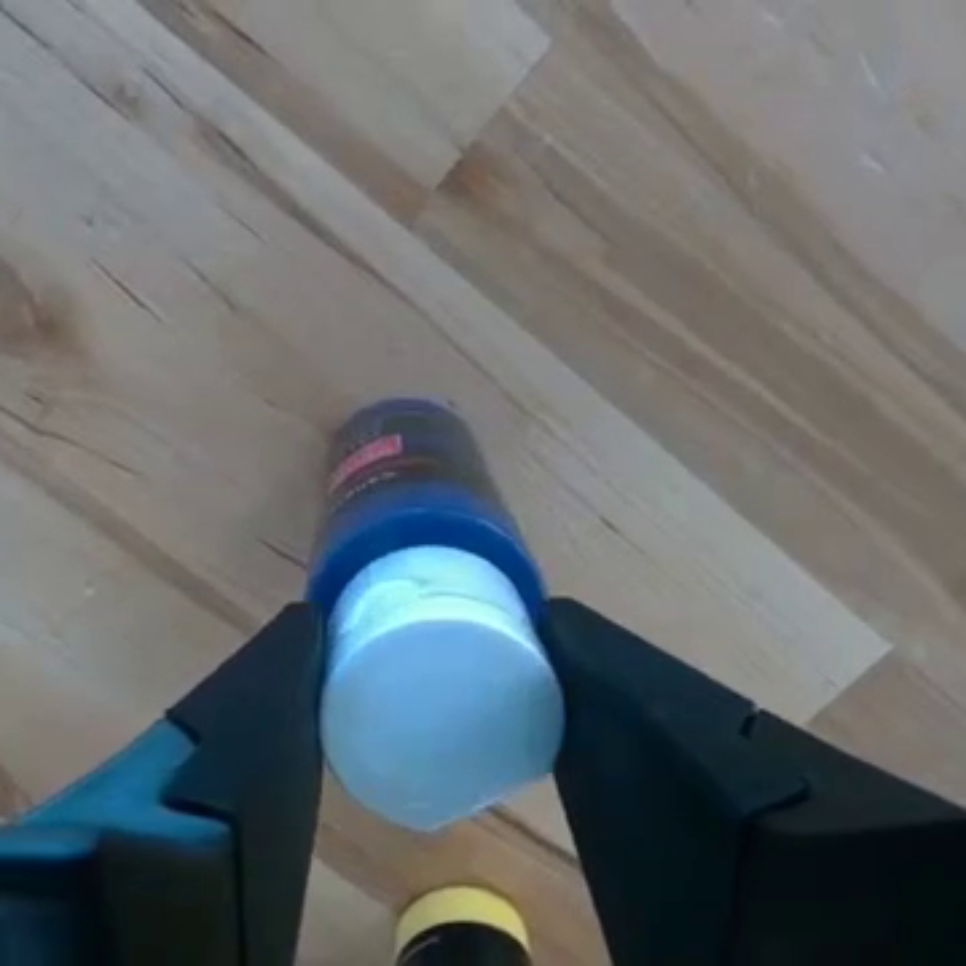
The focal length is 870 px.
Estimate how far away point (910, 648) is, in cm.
19.8
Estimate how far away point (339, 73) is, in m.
0.168
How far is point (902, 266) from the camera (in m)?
0.174
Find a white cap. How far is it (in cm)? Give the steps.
Location: (441, 701)
Endpoints: (376, 563), (480, 810)
Size in pixels = √((480 - 376)² + (810 - 563)²) = 268 px
Actual size ≈ 3.1 cm
Depth = focal length × actual size / size in pixels = 870 × 3.1 / 268 = 10.1 cm
